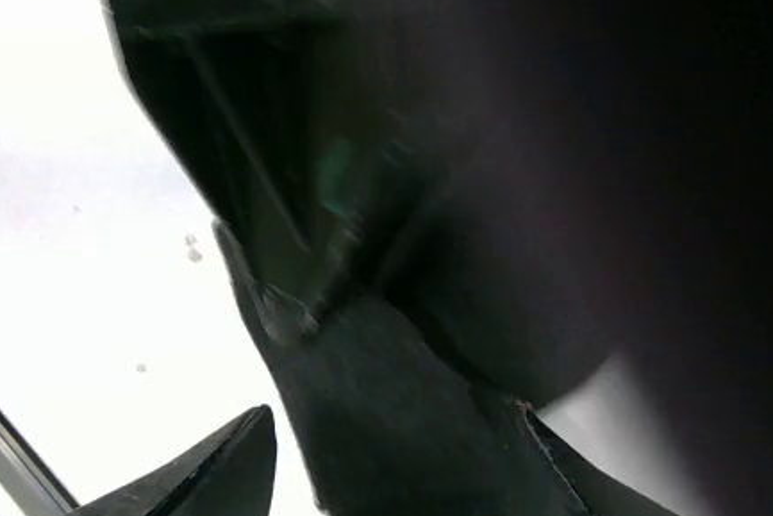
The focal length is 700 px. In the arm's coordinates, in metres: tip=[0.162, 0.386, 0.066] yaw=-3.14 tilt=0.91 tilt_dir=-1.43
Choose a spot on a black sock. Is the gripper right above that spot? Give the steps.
Black sock: pixel (388, 432)
Going straight down, the gripper lands at: (401, 419)
Offset right in the picture ≈ -0.003 m
Offset up in the picture ≈ -0.003 m
Picture right, in the arm's axes = (cos(yaw), sin(yaw)) = (cos(-3.14), sin(-3.14)) = (-1.000, -0.002)
Picture up, in the arm's axes = (-sin(yaw), cos(yaw)) = (0.002, -1.000)
Move = offset right * picture right + offset up * picture up = -0.003 * (-1.000, -0.002) + (-0.003) * (0.002, -1.000) = (0.003, 0.003) m
Target = tip + move = (0.162, 0.386) + (0.003, 0.003) = (0.165, 0.389) m
Length of the move = sqrt(0.003^2 + 0.003^2) = 0.004 m
Lined up (within 0.02 m)? 0.004 < 0.02, so yes
